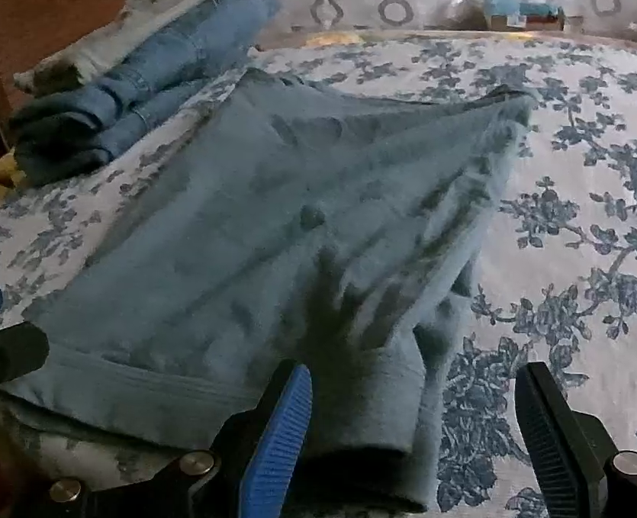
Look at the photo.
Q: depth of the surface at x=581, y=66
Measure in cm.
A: Looks like 35.8 centimetres.
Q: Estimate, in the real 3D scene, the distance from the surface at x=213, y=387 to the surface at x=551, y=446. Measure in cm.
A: Roughly 13.0 centimetres in a straight line.
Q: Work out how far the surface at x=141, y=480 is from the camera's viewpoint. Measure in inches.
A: 6.2 inches from the camera.
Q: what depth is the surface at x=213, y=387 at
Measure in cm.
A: That's 17.5 centimetres.
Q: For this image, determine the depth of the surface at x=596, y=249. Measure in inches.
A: I'd say 7.5 inches.
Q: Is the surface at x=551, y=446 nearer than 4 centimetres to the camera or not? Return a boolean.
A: False
